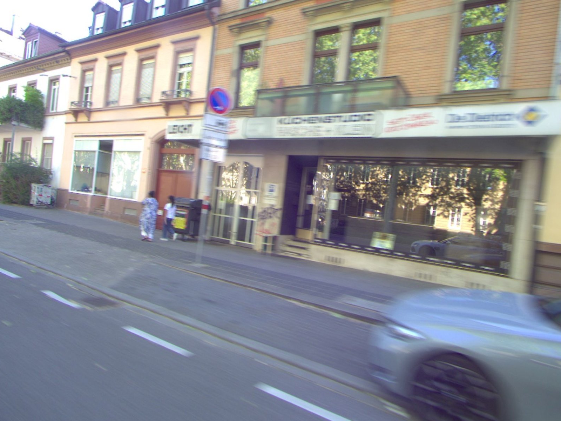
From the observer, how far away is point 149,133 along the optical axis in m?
14.9

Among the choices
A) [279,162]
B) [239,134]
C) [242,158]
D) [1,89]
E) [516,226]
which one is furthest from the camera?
[1,89]

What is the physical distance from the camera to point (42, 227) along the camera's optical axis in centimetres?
1140

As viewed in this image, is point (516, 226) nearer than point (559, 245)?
No

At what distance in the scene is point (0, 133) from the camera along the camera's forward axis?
74.7 feet

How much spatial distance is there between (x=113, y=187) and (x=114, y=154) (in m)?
1.51

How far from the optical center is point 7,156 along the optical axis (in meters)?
19.1

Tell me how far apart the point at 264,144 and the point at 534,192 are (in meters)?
7.52

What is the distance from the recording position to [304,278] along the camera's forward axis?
25.1 ft

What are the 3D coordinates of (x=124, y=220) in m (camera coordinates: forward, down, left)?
(15.35, 0.43, 6.99)

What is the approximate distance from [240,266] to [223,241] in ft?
15.6

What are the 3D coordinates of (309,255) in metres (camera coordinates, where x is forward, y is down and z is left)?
(10.79, 1.34, -0.90)

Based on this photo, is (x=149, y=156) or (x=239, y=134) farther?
(x=149, y=156)

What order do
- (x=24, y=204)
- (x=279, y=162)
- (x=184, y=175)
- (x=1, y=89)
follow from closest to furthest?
(x=279, y=162) < (x=184, y=175) < (x=24, y=204) < (x=1, y=89)

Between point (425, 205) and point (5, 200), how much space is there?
21.0 meters

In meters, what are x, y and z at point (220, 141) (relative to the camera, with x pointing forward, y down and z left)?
(8.02, -1.53, 1.40)

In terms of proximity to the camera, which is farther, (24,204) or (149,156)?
(24,204)

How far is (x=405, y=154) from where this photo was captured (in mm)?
9320

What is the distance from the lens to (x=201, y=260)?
8533mm

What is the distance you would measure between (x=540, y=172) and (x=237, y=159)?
890cm

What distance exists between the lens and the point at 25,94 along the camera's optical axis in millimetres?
19384

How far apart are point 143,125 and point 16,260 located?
929 centimetres

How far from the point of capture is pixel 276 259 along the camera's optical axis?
32.5 ft
